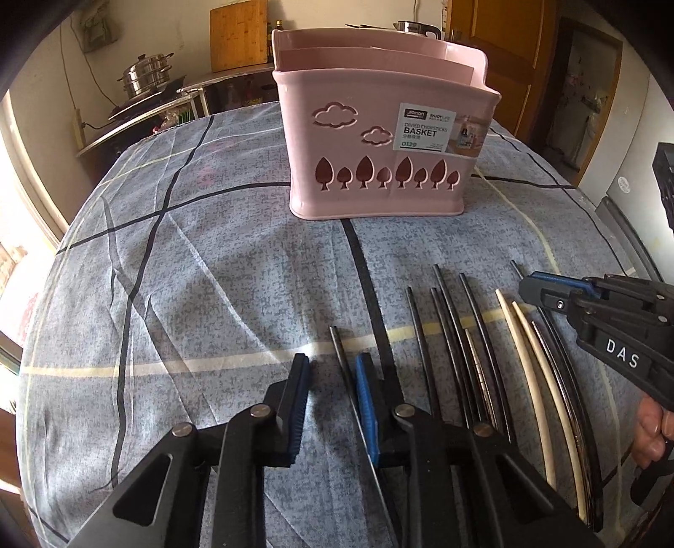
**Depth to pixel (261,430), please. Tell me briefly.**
Approximately 0.072 m.

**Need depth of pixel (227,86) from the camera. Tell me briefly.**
Pixel (227,86) sits about 0.930 m away.

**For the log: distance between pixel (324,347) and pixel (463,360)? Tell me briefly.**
Looks like 0.076 m.

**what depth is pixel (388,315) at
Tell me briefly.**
The camera is 0.141 m from pixel (388,315).

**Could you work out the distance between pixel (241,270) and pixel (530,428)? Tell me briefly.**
Around 0.202 m, point to point.

